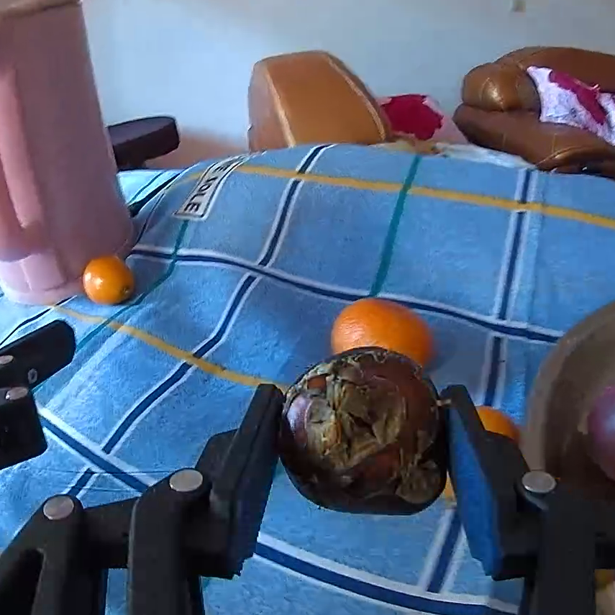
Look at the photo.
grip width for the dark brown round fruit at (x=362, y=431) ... 0.039 m
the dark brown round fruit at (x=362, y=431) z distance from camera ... 0.096 m
